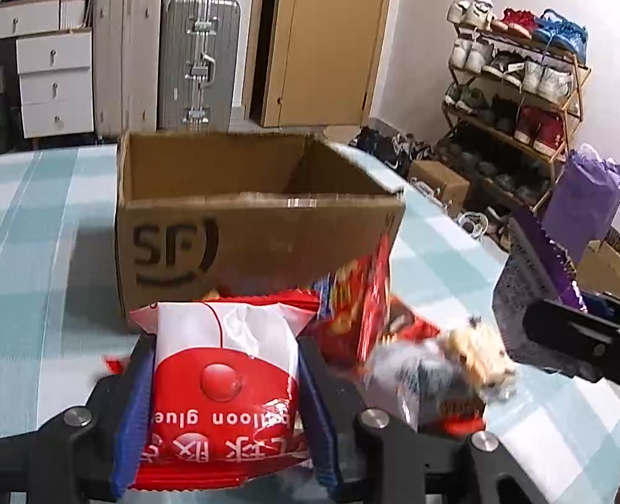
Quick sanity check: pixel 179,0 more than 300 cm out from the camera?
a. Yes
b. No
b
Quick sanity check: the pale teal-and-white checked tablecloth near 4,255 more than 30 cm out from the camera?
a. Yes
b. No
a
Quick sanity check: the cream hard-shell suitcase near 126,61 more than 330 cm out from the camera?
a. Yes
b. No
b
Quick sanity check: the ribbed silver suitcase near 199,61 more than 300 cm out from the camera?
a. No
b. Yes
a
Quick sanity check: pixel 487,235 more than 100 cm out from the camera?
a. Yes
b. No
a
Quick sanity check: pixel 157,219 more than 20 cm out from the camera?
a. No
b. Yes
b
